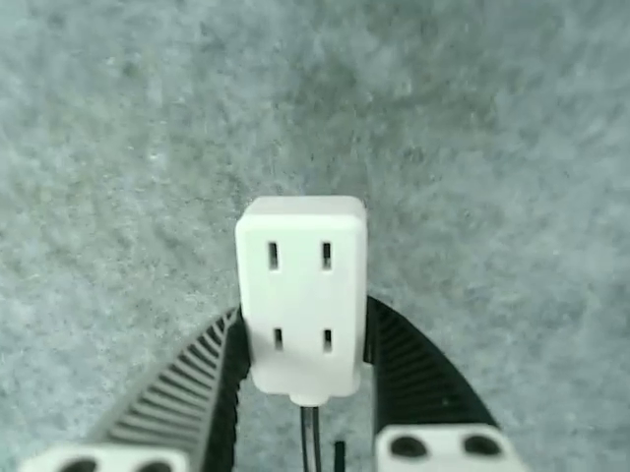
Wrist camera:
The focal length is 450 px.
point-to-point distance the spot at <421, 424>–the gripped socket block @ <301, 276>: 3.9 cm
distance camera to the gripped socket block @ <301, 276>: 10.2 cm
nearest pick (the spot at <347, 265>, the spot at <103, 351>): the spot at <347, 265>
the spot at <380, 270> camera distance: 16.2 cm
lens-to-spot at <561, 229> distance: 15.1 cm
farther from viewpoint the spot at <26, 280> vs the spot at <421, 424>: the spot at <26, 280>
depth to the spot at <541, 265>: 15.9 cm
